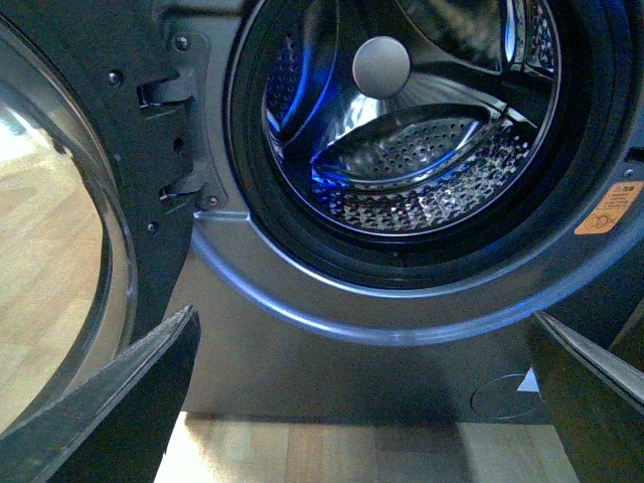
camera depth of the machine at pixel [331, 352] = 0.54 m
closer to viewer the surface at [161, 389] vs the surface at [580, 234] = The surface at [161, 389]
the surface at [319, 323] vs the surface at [59, 371] depth delta = 0.19 m
farther one between the surface at [184, 78] and the surface at [389, 266] = The surface at [389, 266]
the surface at [621, 292] distance from viewpoint = 0.47 m
Distance (the surface at [580, 234], the machine at pixel [331, 352]) = 0.33 m
